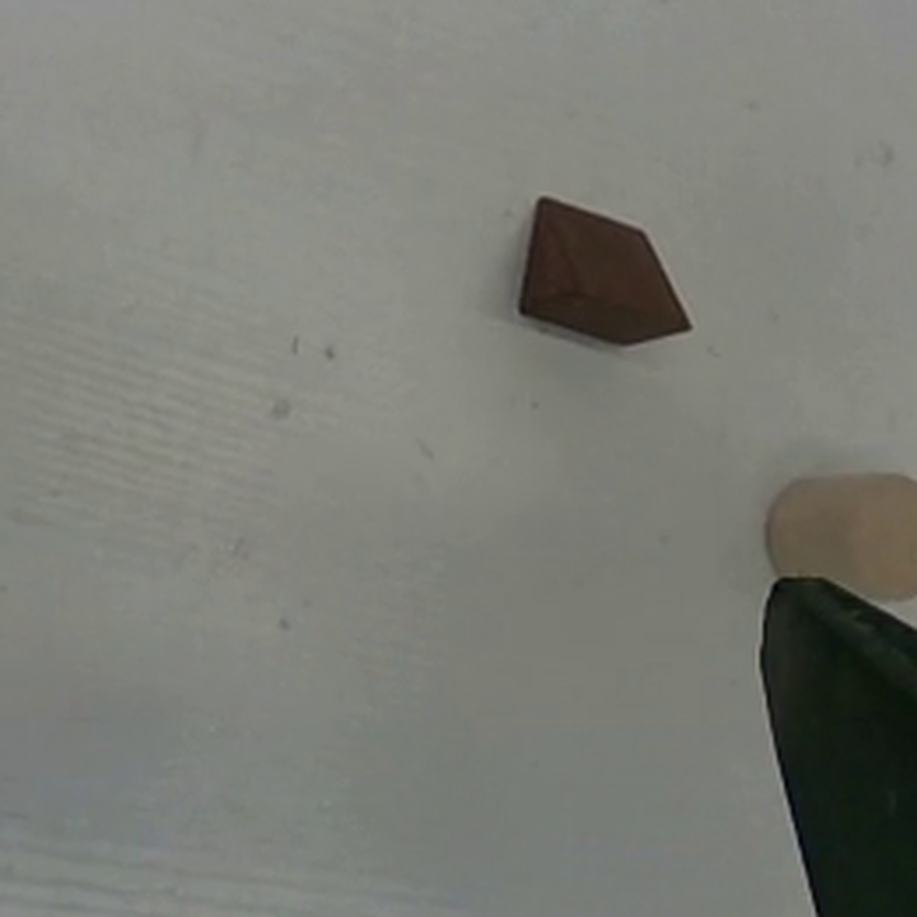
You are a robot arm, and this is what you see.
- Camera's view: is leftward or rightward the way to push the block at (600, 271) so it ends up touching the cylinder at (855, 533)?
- Rightward.
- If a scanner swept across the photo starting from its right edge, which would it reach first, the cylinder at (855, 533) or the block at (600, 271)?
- The cylinder.
